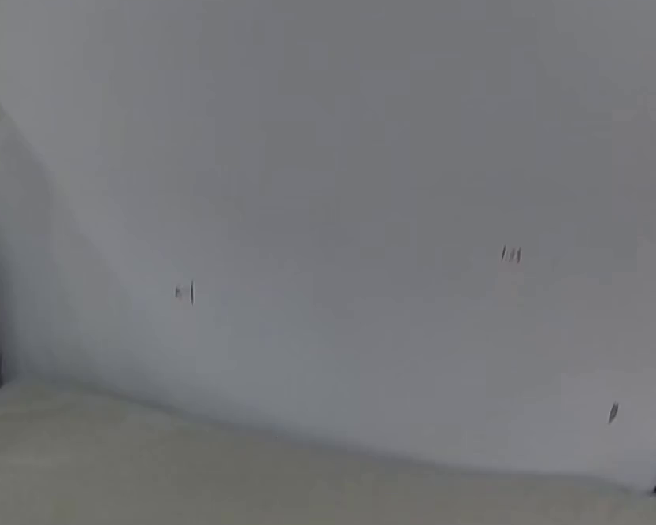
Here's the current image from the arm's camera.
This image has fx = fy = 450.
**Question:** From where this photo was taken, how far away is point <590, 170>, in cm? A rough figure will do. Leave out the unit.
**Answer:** 77

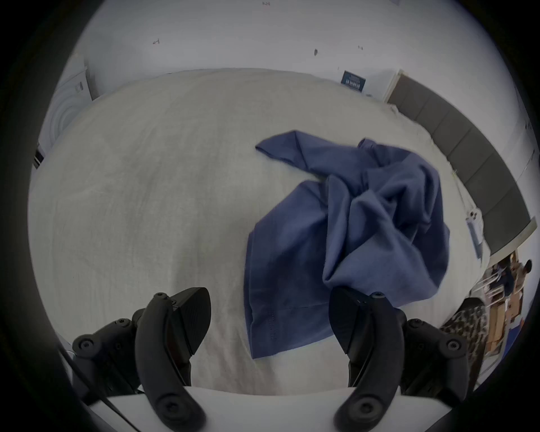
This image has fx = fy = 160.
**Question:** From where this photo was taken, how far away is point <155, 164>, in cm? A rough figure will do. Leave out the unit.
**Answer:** 17

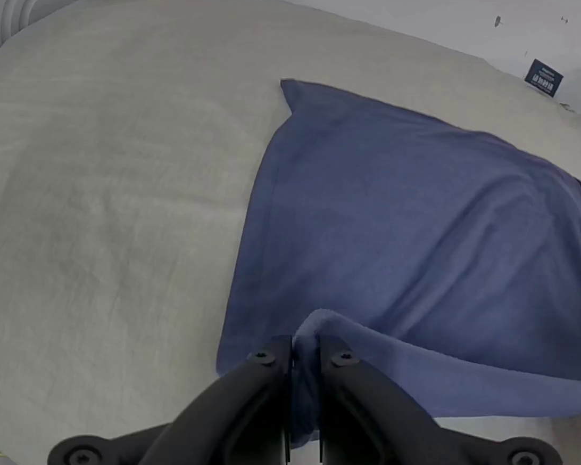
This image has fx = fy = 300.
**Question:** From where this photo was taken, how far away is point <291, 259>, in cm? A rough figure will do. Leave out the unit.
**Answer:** 24

